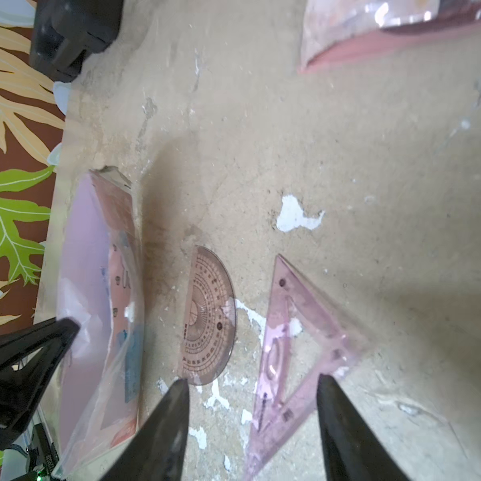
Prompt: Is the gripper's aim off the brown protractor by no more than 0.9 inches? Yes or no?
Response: No.

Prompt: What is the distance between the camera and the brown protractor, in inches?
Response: 7.8 inches.

